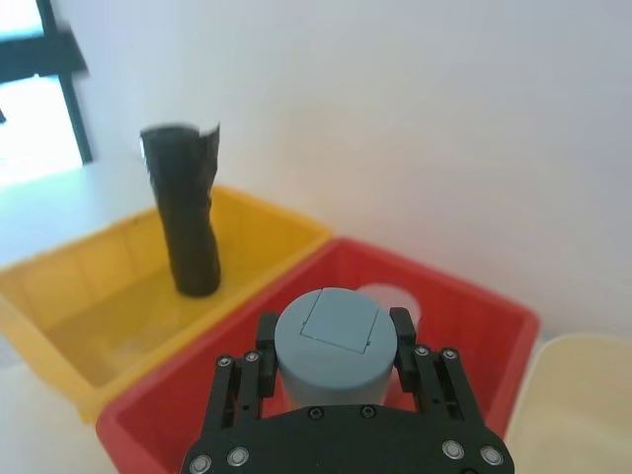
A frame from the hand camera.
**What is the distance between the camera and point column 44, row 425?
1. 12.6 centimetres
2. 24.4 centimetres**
2

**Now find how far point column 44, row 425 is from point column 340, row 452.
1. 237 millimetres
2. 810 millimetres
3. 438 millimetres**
1

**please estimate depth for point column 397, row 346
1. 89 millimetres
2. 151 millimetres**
2

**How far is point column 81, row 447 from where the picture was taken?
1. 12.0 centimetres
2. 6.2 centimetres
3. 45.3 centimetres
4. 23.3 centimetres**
4

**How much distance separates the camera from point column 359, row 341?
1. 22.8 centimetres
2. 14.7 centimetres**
2

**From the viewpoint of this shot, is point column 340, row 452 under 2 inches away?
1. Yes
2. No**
2

